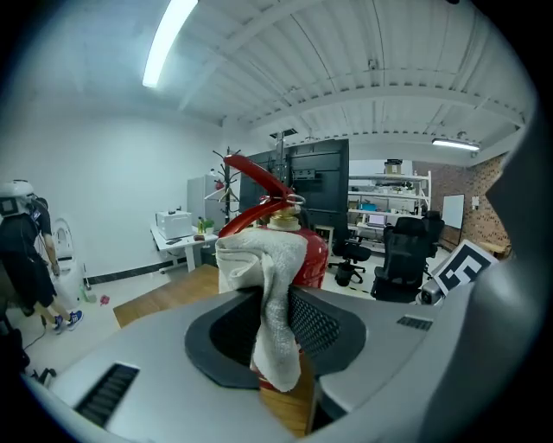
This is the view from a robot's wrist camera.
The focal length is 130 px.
What's the camera's distance to point (174,197), in feet?
=> ~6 ft
depth check: the white cloth at (263,285) vs the red fire extinguisher at (313,253), which is farther
=> the red fire extinguisher
is point (199,179) closer than 12 ft to the camera
True or false?
=> true
What's the distance from my viewpoint to point (200,217), in feet?
=> ~5 ft
What's the camera depth reading for point (261,148), in feet?
=> ~10 ft
Is it the case that point (245,225) is closer to the camera than point (256,117)? True or false?
=> true
